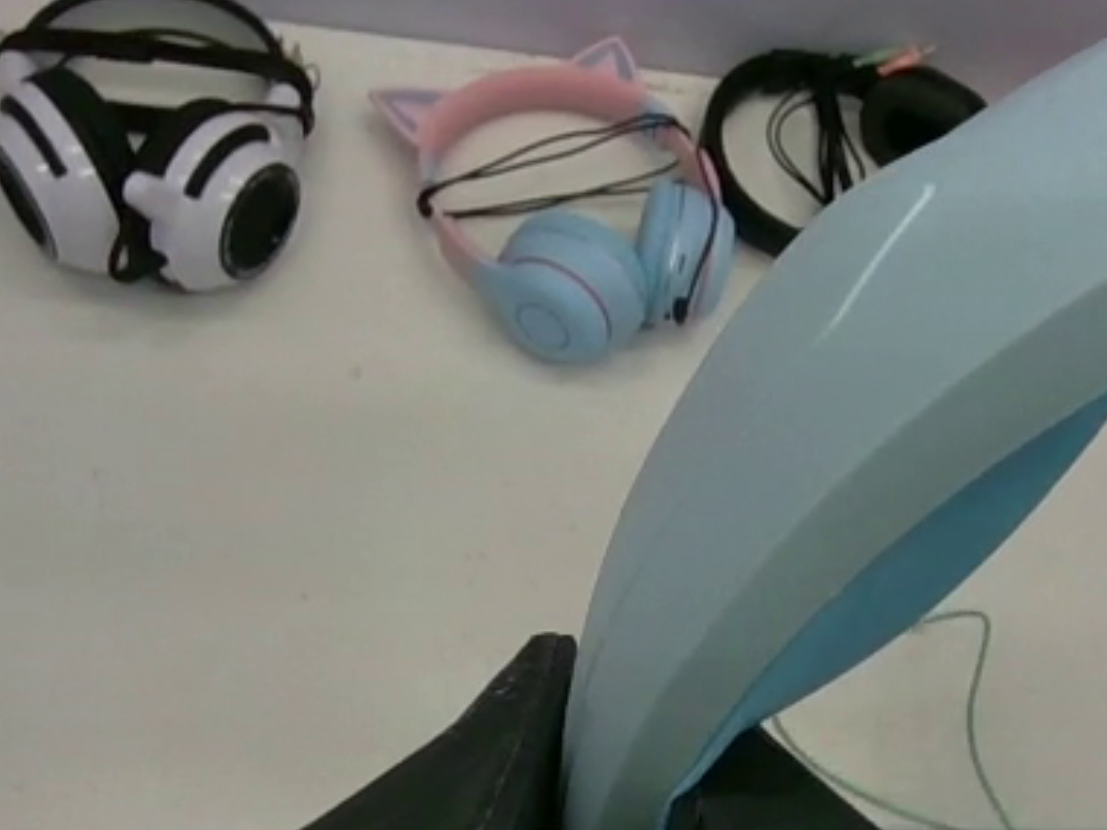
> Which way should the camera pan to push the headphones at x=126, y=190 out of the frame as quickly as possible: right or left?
right
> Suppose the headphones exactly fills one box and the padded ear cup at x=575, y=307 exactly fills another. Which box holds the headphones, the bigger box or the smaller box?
the bigger box
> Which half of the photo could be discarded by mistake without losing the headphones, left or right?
right
